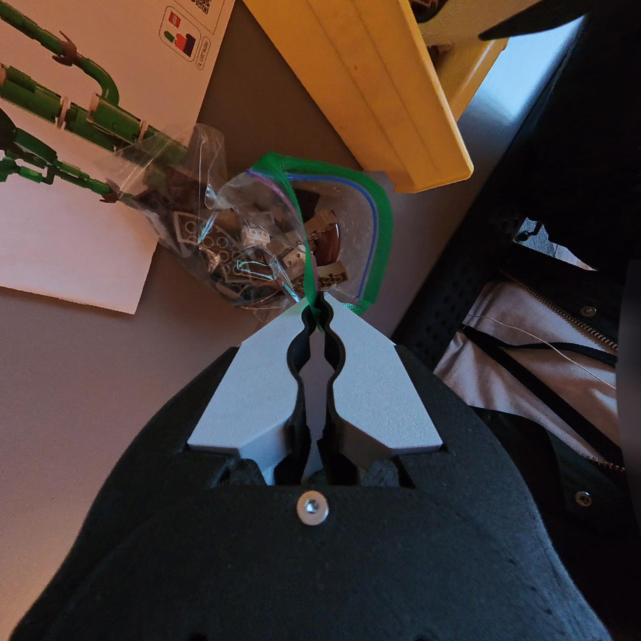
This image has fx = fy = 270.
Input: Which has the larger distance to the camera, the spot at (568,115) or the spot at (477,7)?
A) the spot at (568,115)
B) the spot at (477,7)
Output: A
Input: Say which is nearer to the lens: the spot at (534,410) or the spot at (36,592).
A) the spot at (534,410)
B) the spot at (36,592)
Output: B
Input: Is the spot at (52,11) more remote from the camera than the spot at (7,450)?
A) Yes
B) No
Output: B
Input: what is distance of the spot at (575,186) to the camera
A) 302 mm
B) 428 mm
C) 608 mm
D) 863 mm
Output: A
